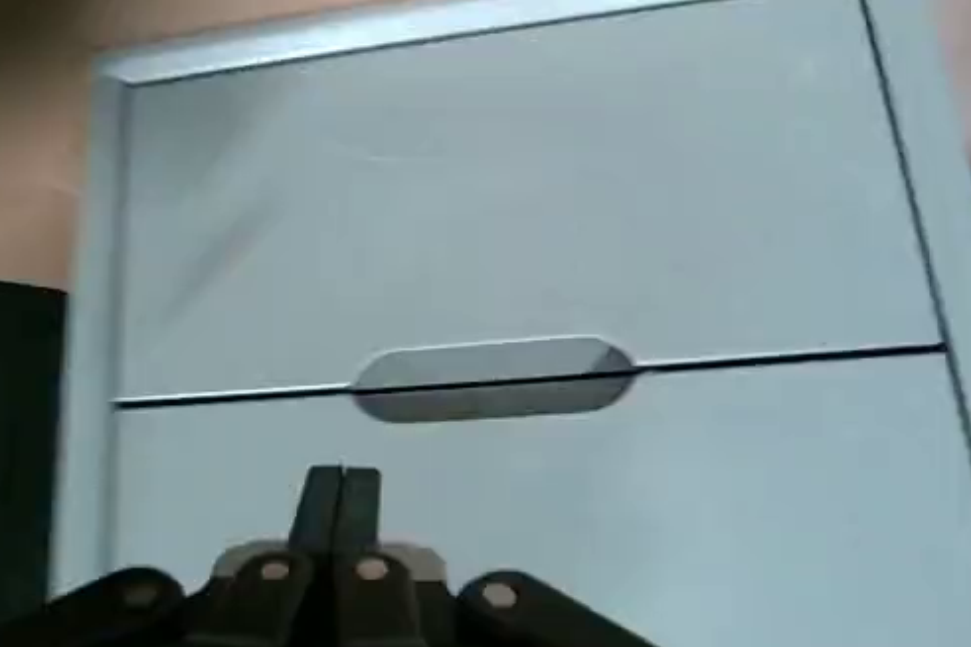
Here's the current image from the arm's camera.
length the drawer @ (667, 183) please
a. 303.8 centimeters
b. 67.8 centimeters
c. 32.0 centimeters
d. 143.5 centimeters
c

